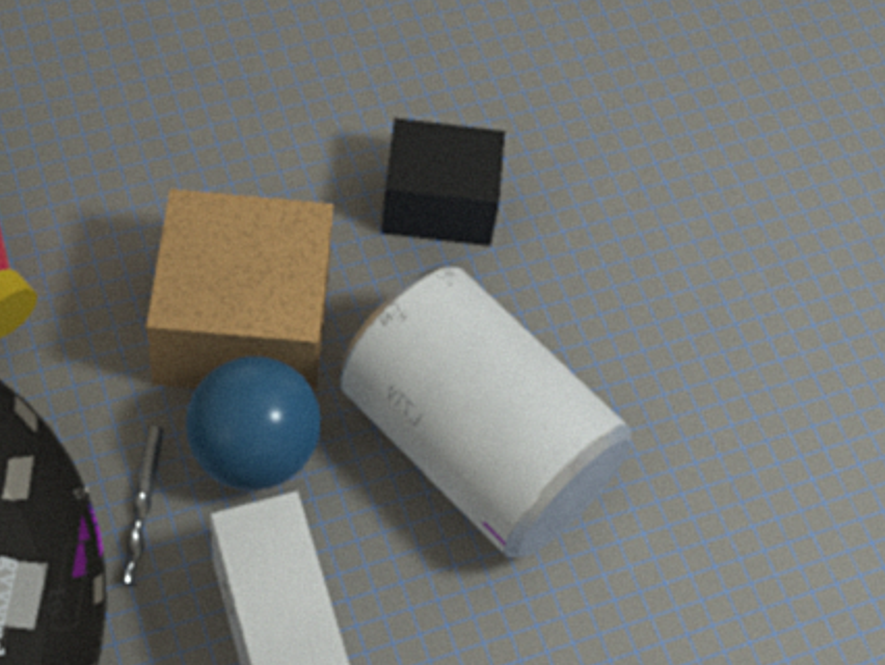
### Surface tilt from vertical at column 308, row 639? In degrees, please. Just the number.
90

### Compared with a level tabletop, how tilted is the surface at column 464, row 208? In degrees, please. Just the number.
89

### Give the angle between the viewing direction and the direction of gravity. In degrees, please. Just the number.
30

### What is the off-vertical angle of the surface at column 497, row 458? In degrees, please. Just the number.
50

